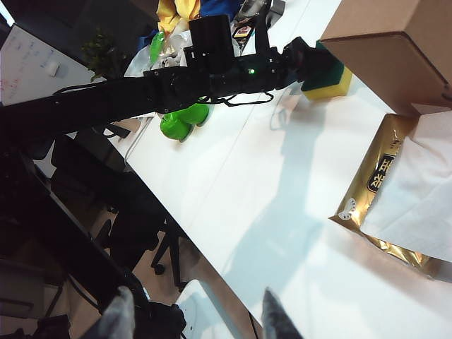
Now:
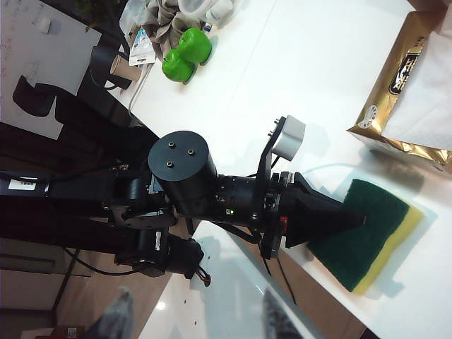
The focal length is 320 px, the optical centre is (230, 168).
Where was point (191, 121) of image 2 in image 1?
[182, 182]
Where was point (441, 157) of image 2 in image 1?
[415, 260]
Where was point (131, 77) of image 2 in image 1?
[130, 127]
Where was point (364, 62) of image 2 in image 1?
[347, 148]
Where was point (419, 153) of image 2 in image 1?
[395, 253]
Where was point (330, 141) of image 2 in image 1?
[315, 221]
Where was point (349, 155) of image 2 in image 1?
[332, 237]
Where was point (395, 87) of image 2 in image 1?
[373, 184]
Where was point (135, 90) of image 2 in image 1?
[133, 140]
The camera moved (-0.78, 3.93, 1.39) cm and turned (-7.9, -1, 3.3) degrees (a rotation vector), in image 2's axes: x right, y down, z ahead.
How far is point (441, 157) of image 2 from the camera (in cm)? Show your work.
Match in image 1: (415, 260)
Lens distortion: small
Without the rotation = (415, 260) rotated by (7.9, 1, -3.3) degrees = (421, 204)
Shift in y = 204 - 157 = 47 px
Pixels from centre = 204 - 168 = 36 px
Depth = (focal length * move down - pixels from centre * move ahead) / shift = (320 * 3.93 - 36 * 1.39) / 47 = (1257.6 - 50.04) / 47 = 1207.56 / 47 = 25.7 cm
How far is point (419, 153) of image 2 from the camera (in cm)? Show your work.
Match in image 1: (395, 253)
Lens distortion: small
Without the rotation = (395, 253) rotated by (7.9, 1, -3.3) degrees = (401, 198)
Shift in y = 198 - 153 = 45 px
Pixels from centre = 198 - 168 = 30 px
Depth = (focal length * move down - pixels from centre * move ahead) / shift = (320 * 3.93 - 30 * 1.39) / 45 = (1257.6 - 41.7) / 45 = 1215.9 / 45 = 27.0 cm
